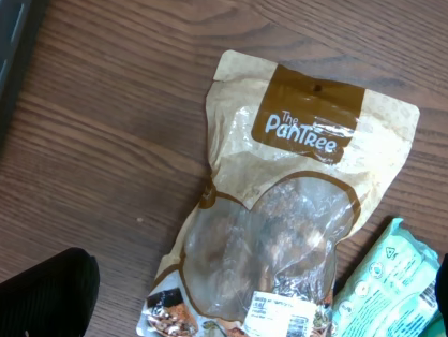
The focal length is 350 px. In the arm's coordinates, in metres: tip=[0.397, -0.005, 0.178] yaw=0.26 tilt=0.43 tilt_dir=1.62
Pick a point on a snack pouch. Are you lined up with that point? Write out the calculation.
Snack pouch: at (310, 135)
Spot straight below the gripper: (240, 186)
Gap right in the image ≈ 0.050 m
Gap up in the image ≈ 0.035 m
Image right, in the arm's axes = (cos(yaw), sin(yaw)) = (cos(0.26), sin(0.26)) = (0.966, 0.257)
Image up, in the arm's axes = (-sin(yaw), cos(yaw)) = (-0.257, 0.966)
Move = gap right × image right + gap up × image up = 0.050 × (0.966, 0.257) + 0.035 × (-0.257, 0.966) = (0.039, 0.047) m
New position = tip + move = (0.397, -0.005) + (0.039, 0.047) = (0.436, 0.042) m
Distance to move = √(0.039² + 0.047²) = 0.061 m
Lined up (within 0.02 m)? 0.061 ≥ 0.02, so no
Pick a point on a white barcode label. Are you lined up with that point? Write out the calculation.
White barcode label: at (279, 314)
Spot straight below the gripper: (240, 186)
Gap right in the image ≈ 0.028 m
Gap up in the image ≈ -0.093 m
Image right, in the arm's axes = (cos(yaw), sin(yaw)) = (cos(0.26), sin(0.26)) = (0.966, 0.257)
Image up, in the arm's axes = (-sin(yaw), cos(yaw)) = (-0.257, 0.966)
Move = gap right × image right + gap up × image up = 0.028 × (0.966, 0.257) + (-0.093) × (-0.257, 0.966) = (0.051, -0.083) m
New position = tip + move = (0.397, -0.005) + (0.051, -0.083) = (0.448, -0.088) m
Distance to move = √(0.051² + (-0.083)²) = 0.097 m
Lined up (within 0.02 m)? 0.097 ≥ 0.02, so no
